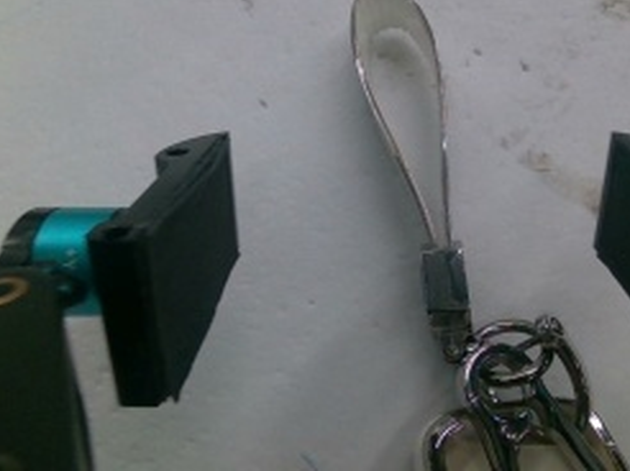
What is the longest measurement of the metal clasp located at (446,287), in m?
around 0.023 meters
